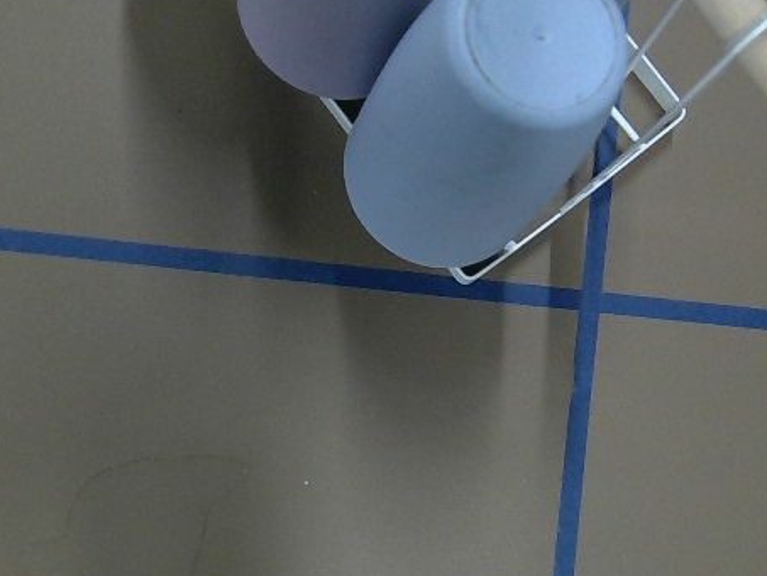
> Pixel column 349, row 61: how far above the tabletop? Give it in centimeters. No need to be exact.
About 8 centimeters.
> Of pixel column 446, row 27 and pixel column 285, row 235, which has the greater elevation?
Pixel column 446, row 27.
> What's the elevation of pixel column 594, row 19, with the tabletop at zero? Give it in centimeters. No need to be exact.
About 16 centimeters.
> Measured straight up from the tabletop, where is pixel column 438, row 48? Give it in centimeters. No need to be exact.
About 15 centimeters.
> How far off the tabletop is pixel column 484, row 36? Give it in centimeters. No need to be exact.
About 16 centimeters.
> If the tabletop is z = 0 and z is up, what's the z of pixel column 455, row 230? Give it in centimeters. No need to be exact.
About 10 centimeters.
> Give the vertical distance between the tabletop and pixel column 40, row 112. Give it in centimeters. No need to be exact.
About 0 centimeters.
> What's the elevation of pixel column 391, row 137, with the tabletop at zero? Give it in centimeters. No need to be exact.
About 12 centimeters.
